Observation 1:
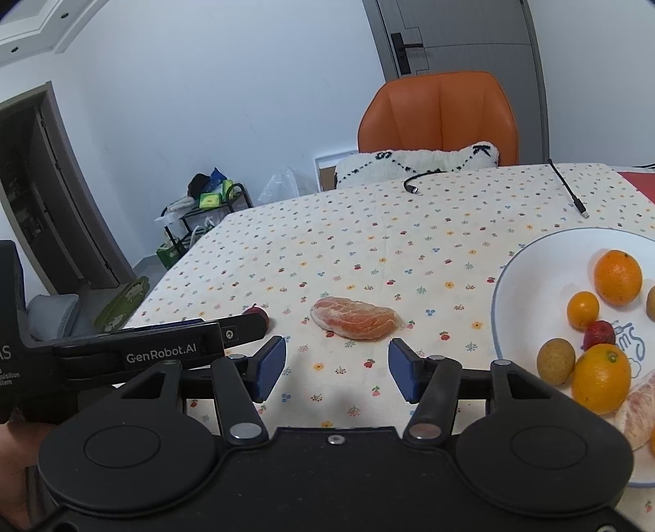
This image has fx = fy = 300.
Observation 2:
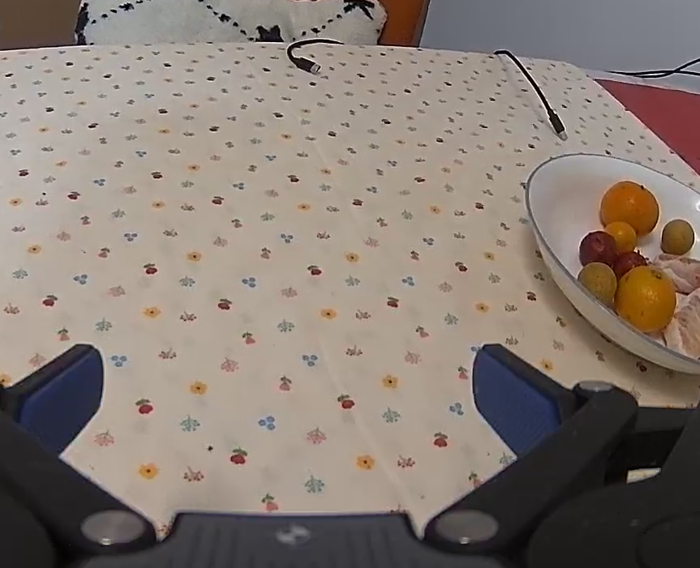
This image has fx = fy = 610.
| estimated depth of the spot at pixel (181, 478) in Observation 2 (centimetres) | 22.5 |
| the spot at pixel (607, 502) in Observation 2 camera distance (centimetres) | 6.6 |
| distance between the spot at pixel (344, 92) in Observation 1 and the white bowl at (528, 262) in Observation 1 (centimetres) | 155.4 |
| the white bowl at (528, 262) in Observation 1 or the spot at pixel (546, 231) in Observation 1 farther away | spot at pixel (546, 231) in Observation 1 |
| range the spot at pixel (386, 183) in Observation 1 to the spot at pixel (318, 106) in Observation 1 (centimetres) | 128.1 |
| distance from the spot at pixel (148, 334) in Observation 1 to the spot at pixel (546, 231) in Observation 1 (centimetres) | 34.2 |
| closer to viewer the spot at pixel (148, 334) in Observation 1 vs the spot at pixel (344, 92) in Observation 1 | spot at pixel (148, 334) in Observation 1 |
